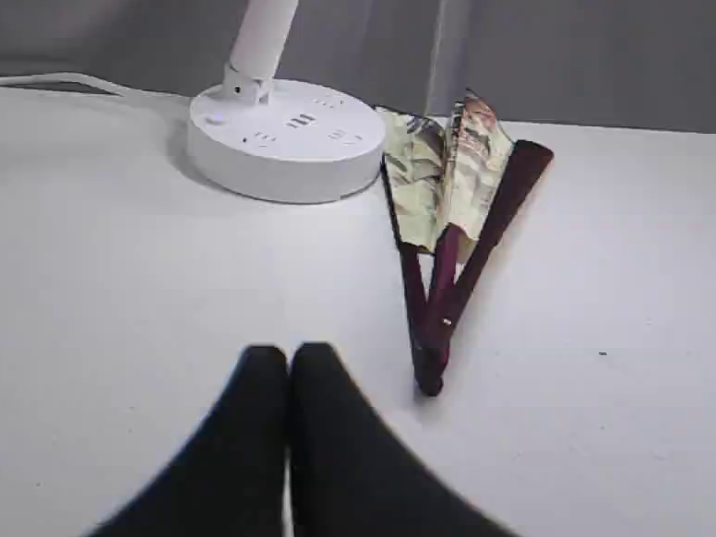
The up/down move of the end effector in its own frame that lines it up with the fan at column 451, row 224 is 124 millimeters down.
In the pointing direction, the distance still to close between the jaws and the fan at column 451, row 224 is 387 millimeters.
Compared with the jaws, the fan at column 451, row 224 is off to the right.
